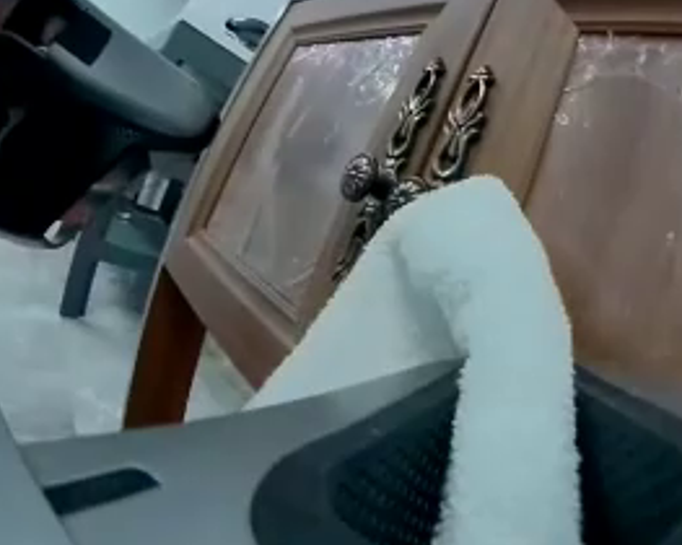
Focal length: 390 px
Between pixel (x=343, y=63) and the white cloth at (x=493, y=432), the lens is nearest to the white cloth at (x=493, y=432).
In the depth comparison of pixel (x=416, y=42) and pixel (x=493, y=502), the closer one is pixel (x=493, y=502).
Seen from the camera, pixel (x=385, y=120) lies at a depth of 22 cm.
